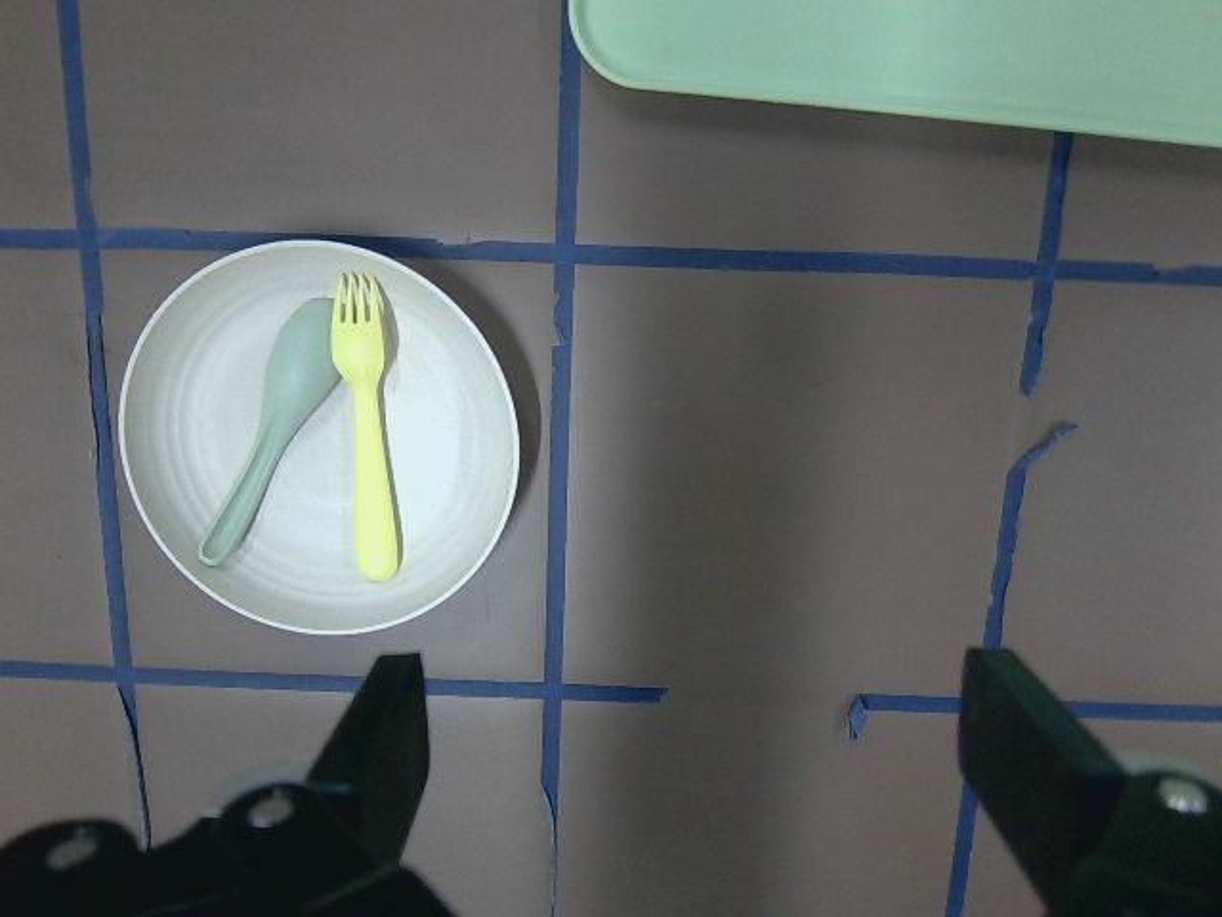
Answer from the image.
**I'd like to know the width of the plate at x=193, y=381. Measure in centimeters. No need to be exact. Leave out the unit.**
20

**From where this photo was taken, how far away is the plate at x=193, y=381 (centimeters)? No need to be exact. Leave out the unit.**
45

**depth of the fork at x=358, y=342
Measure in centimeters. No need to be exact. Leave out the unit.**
44

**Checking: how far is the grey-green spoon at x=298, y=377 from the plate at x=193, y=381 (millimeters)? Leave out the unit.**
59

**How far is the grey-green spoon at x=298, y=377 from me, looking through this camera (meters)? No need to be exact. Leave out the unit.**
0.44

